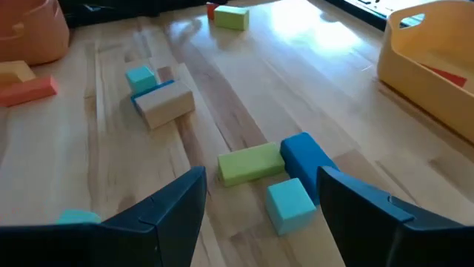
- the tan block at pixel (167, 102) len: 0.060 m
- the tan block at pixel (167, 102) width across: 0.038 m
- camera depth of the small teal cube-shaped block at pixel (290, 206): 0.185 m
- the red block at pixel (37, 88) distance from lens: 0.314 m
- larger camera distance the tan block at pixel (167, 102) or the light teal cube at pixel (72, 216): the tan block
